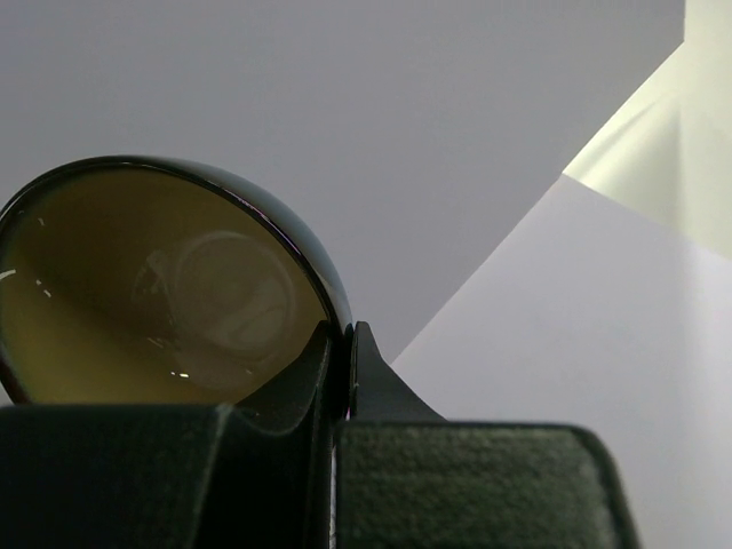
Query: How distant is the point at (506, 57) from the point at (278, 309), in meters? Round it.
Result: 0.57
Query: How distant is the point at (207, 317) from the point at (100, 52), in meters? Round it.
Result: 0.29
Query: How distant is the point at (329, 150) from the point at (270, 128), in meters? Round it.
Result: 0.08
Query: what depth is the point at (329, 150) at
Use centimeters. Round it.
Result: 52
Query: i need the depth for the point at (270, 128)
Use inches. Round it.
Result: 18
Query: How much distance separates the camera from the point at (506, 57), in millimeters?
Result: 599
